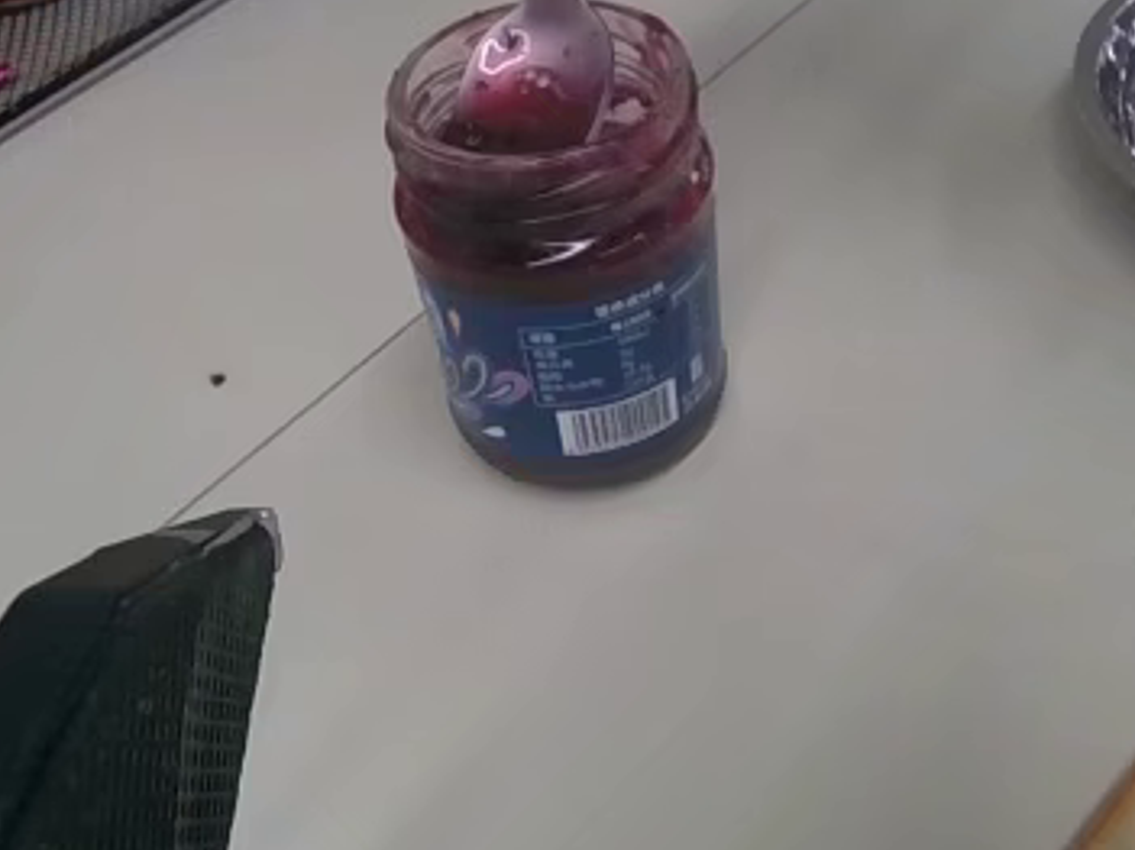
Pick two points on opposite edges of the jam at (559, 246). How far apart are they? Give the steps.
Real span: about 5.4 cm
Edge pixels: (408, 254), (711, 239)
Span in pixels = sqrt((711 - 408)^2 + (254 - 239)^2) = 303 px
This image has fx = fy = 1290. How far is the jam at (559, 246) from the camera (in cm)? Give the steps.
Depth = focal length * real span / span in pixels = 1290 * 5.4 / 303 = 23.0 cm
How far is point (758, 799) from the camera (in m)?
0.209
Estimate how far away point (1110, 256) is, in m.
0.289
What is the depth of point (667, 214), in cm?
21.8
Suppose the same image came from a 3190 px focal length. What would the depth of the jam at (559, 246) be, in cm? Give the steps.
Depth = focal length * real span / span in pixels = 3190 * 5.4 / 303 = 56.9 cm
